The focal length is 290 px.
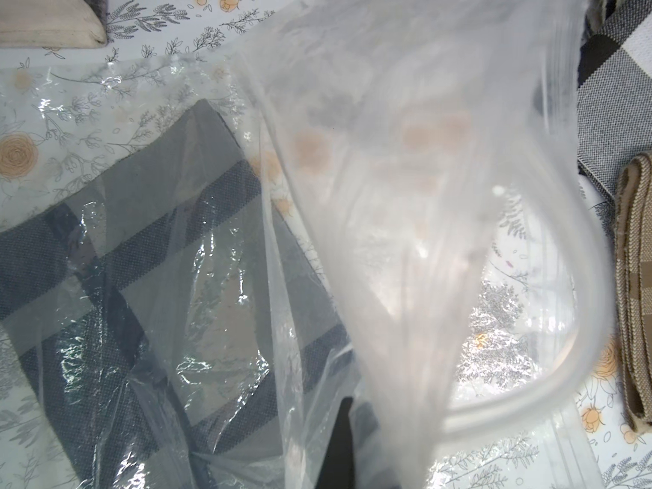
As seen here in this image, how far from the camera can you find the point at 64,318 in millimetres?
268

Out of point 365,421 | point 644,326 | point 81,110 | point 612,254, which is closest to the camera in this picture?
point 365,421

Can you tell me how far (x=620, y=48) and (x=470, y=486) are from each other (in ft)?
1.235

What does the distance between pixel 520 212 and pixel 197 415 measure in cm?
33.3

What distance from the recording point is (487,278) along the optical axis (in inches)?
10.05

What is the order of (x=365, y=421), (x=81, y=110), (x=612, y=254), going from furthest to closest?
(x=81, y=110) > (x=612, y=254) > (x=365, y=421)

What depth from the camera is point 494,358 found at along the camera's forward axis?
0.245 metres

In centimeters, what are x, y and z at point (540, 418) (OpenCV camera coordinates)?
(19.2, 14.6, 24.0)

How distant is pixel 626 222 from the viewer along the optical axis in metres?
0.232

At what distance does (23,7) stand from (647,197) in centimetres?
55.0

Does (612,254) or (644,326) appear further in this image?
(612,254)

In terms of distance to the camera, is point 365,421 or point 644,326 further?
point 644,326

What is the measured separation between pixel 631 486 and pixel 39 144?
23.81 inches

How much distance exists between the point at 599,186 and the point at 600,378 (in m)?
0.166

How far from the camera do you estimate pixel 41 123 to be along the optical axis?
288 millimetres

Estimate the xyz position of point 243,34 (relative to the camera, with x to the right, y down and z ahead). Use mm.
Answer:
(-79, -192, 291)

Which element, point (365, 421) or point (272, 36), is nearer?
point (365, 421)

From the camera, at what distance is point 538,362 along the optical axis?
0.799 feet

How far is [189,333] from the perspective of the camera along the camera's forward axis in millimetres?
259

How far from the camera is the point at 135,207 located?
0.276 metres

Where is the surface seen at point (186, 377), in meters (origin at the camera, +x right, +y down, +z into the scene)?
(-0.116, 0.105, 0.255)

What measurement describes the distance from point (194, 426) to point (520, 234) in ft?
1.076

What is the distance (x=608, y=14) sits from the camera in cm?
24.9
